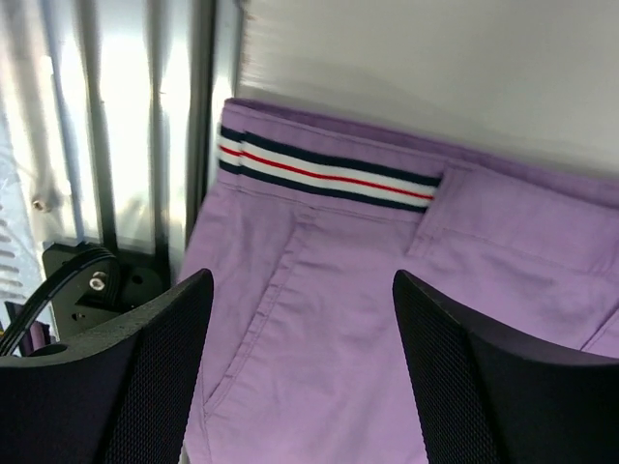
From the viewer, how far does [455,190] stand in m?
0.17

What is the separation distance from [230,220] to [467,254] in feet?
0.39

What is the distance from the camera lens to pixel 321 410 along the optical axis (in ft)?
0.79

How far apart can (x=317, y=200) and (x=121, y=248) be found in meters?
0.12

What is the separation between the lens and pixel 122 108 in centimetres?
17.4

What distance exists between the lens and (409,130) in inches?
6.58

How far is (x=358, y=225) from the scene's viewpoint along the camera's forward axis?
18.8 cm

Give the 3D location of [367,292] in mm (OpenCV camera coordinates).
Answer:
(30, 31, 203)

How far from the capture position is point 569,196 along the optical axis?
17.2 cm

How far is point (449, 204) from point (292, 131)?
8.0 cm

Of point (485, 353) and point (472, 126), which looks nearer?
point (485, 353)

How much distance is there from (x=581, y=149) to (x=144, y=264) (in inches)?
8.96

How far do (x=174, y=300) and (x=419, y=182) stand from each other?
11.7 centimetres

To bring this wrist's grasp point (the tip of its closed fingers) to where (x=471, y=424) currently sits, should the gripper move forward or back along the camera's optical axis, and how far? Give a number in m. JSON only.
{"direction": "back", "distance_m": 0.067}

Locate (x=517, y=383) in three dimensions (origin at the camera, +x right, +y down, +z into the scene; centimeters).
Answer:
(3.5, 2.5, 6.4)

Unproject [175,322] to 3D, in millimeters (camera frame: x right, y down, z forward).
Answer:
(-38, 25, 108)

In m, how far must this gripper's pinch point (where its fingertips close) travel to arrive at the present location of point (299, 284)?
0.06

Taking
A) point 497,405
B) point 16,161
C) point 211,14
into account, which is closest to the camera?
point 497,405

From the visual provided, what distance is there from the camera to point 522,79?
0.503 feet

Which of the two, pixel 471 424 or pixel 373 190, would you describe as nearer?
pixel 471 424

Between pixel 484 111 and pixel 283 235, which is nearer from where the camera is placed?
pixel 484 111

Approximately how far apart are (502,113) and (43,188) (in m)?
0.23

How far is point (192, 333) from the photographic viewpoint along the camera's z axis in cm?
12.3

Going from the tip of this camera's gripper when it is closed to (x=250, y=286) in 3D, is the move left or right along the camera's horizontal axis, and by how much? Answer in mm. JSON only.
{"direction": "left", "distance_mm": 29}

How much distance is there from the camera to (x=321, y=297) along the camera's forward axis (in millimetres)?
207

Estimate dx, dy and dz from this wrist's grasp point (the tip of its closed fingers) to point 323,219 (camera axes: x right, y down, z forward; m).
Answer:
(0.010, -0.025, 0.037)

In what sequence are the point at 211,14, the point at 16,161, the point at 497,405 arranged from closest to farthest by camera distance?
the point at 497,405 → the point at 211,14 → the point at 16,161
